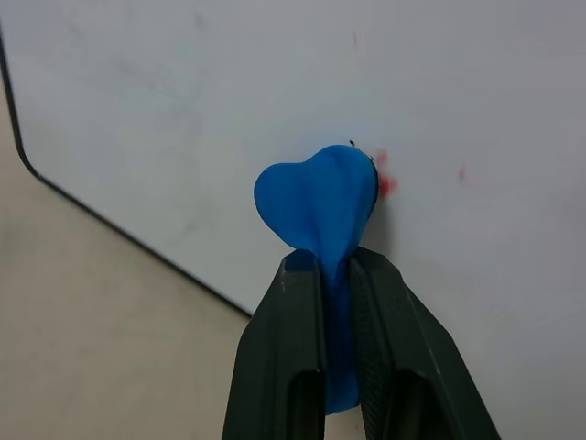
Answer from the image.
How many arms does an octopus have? Eight arms
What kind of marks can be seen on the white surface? It has a few small, smudged red marks on it.
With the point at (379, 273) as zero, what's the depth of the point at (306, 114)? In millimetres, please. ~32 millimetres
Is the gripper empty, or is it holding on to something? Holding something blue
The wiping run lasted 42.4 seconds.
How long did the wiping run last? 42.4 seconds
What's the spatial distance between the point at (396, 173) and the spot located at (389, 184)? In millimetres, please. ~4 millimetres
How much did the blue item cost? Can't tell from the photo
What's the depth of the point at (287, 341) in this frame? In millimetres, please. ~63 millimetres
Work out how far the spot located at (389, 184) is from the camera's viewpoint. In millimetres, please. ~106 millimetres
